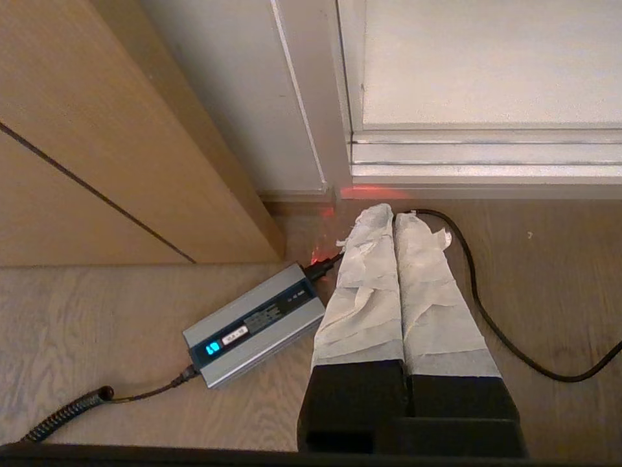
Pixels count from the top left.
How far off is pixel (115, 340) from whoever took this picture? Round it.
77 cm
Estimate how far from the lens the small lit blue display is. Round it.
68 cm
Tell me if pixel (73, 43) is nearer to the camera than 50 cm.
yes
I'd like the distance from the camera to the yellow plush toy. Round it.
not in this picture
